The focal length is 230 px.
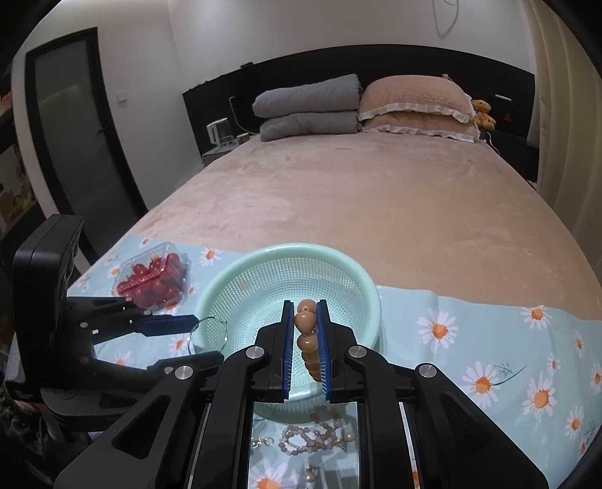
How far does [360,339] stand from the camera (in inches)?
8.04

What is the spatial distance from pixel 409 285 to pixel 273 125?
1270mm

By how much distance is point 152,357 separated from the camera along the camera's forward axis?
11.07 inches

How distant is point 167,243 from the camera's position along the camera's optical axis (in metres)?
0.406

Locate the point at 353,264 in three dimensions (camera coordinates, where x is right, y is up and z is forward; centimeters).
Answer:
(6.4, -1.7, 27.4)

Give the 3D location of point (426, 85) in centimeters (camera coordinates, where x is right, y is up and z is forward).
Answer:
(67.9, 88.6, 87.0)

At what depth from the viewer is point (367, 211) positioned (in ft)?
1.593

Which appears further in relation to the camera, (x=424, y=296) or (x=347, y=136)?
(x=347, y=136)

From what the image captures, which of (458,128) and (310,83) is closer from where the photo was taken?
(458,128)

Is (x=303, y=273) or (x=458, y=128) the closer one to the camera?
(x=303, y=273)

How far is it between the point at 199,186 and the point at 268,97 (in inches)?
29.42

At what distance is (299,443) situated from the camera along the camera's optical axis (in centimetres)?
18.5

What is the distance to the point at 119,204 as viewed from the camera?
1.405m

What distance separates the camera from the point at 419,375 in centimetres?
6.1

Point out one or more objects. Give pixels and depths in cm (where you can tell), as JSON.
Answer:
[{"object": "pinkish bead bracelet", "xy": [309, 436]}, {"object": "daisy-print cloth", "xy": [470, 331], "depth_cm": 22.7}]

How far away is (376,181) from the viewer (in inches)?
23.46

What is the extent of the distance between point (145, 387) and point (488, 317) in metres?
0.377

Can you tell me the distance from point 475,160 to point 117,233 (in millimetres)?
2280
